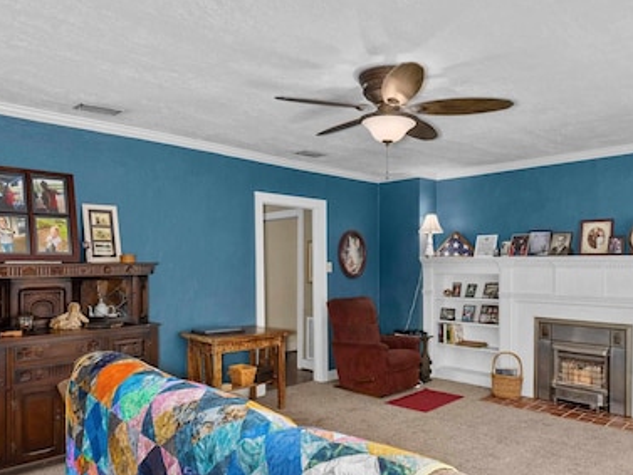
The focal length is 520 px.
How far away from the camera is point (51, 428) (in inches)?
132

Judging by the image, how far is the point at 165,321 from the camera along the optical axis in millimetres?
4538

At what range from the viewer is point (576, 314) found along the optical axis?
17.2 ft

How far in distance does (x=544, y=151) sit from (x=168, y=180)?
3.72 m

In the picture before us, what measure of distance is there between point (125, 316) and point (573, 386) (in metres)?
4.30

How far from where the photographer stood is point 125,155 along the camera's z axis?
4.31 metres

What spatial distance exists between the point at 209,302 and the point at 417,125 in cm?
269

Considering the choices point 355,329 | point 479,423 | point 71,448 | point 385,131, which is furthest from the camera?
point 355,329

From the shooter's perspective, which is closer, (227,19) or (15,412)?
(227,19)

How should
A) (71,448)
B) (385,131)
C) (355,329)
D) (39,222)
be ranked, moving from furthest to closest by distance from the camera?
(355,329) → (39,222) → (385,131) → (71,448)

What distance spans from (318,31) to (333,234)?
3.81 meters

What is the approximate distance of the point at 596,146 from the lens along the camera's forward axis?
5.19 meters

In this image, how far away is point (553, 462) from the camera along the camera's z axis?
3635 millimetres

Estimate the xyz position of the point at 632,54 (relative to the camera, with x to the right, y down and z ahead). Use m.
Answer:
(1.69, -0.98, 2.90)

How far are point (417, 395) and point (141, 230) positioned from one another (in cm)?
325

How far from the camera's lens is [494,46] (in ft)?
9.02

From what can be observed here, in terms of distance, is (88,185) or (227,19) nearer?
(227,19)

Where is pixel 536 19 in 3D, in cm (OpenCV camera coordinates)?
(100, -100, 247)

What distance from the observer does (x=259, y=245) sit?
17.5ft

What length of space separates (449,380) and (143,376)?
5.00 m

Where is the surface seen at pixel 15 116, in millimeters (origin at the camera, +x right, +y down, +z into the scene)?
(-2172, -869, 3721)

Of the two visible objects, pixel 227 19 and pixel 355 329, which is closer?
pixel 227 19

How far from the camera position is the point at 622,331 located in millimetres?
4945
